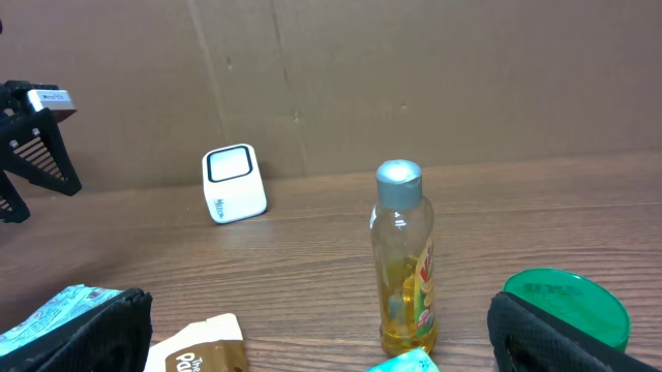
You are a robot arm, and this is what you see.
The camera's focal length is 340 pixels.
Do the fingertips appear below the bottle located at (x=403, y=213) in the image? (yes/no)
yes
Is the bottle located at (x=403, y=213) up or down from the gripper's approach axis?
down
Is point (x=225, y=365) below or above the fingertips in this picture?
below
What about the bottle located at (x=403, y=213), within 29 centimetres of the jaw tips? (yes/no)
yes
